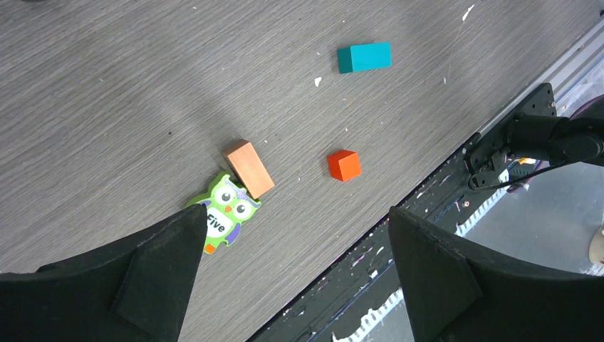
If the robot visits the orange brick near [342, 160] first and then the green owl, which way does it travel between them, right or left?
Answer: Left.
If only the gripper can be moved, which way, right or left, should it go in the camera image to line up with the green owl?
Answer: Left.
